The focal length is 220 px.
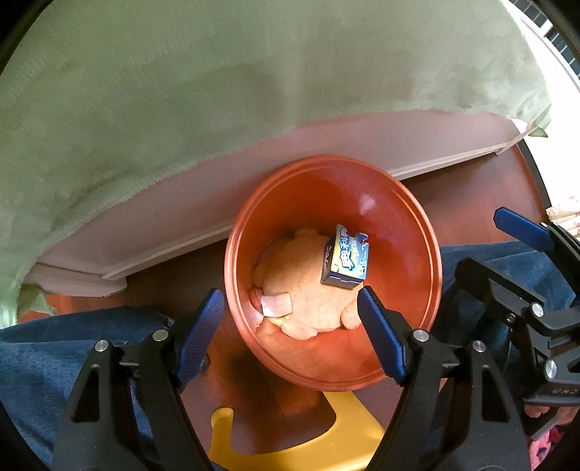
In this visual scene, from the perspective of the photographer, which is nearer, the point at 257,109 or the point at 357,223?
the point at 257,109

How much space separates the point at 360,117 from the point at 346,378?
0.25 meters

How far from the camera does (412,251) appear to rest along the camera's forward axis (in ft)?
0.85

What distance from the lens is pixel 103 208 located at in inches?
4.78

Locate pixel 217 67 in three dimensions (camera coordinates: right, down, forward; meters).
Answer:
(-0.033, -0.075, 0.074)

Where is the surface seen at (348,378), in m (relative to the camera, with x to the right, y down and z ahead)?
(0.058, 0.144, 0.187)

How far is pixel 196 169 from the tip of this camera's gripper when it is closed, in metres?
0.12

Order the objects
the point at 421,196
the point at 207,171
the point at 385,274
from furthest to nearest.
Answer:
1. the point at 421,196
2. the point at 385,274
3. the point at 207,171

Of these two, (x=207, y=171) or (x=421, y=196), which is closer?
(x=207, y=171)

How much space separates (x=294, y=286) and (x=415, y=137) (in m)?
0.30

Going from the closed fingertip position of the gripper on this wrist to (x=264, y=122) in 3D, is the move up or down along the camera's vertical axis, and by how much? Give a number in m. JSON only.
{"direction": "up", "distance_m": 0.107}

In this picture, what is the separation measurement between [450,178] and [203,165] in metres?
0.80

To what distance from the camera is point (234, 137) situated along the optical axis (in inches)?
5.13

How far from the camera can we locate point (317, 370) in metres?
0.21

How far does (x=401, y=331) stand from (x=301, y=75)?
0.13m

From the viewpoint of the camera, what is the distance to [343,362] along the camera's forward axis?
235 mm

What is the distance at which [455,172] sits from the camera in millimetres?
644

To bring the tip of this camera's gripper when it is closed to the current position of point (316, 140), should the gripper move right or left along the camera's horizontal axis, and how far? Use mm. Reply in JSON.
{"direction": "right", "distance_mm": 23}

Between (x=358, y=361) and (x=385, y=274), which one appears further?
(x=385, y=274)

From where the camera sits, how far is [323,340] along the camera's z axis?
12.73 inches

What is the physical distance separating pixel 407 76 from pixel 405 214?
170mm

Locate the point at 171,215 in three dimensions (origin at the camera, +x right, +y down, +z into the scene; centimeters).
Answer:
(-13.4, -2.3, 22.3)

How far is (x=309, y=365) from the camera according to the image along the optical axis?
8.84 inches

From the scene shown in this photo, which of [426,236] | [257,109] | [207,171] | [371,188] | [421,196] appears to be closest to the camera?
[257,109]

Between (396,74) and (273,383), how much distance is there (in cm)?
51.8

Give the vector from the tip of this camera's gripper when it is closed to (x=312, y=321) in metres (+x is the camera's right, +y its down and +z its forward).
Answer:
(0.033, 0.099, 0.201)

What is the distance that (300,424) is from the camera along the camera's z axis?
1.226ft
